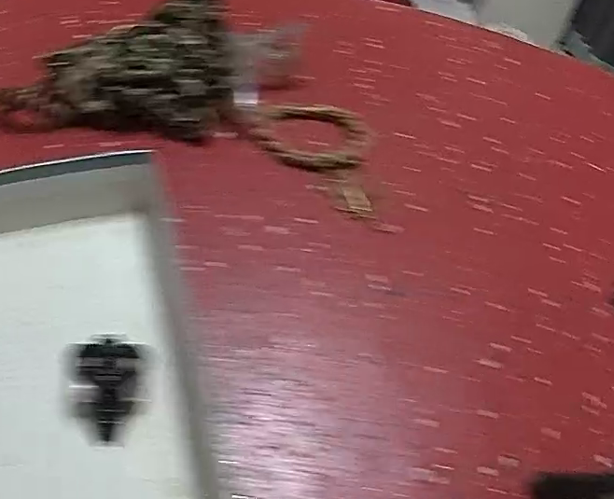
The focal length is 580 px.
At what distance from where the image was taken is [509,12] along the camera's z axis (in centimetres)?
161.0

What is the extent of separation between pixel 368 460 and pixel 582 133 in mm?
309

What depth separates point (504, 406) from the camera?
0.240 metres

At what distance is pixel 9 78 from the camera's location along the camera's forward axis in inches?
12.28

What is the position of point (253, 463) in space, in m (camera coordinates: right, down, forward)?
(-0.018, 0.078, 0.201)

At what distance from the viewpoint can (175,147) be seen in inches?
11.42

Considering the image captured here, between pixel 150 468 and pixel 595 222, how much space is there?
29.6 cm

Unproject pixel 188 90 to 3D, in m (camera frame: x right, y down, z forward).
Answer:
(-0.055, -0.081, 0.280)

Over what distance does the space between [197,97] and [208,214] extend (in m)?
0.064

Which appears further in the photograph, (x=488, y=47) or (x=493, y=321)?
(x=488, y=47)

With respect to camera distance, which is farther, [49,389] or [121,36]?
[121,36]

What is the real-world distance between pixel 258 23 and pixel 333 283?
219 millimetres

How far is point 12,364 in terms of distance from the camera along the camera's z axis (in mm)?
199

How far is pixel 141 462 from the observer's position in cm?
18.9

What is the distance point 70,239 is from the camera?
239 mm

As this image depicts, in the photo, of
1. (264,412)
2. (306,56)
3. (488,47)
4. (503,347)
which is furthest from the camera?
(488,47)

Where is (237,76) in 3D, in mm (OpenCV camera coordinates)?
(-32, -92, 295)

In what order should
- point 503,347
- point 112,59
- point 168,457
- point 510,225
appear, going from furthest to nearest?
point 510,225 → point 112,59 → point 503,347 → point 168,457

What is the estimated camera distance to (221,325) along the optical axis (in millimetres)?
233

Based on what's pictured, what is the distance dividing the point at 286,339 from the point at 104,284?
79 millimetres

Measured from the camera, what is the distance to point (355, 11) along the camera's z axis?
41.9 cm

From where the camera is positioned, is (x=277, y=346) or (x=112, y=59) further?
(x=112, y=59)

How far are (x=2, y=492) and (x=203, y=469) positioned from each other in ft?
0.244
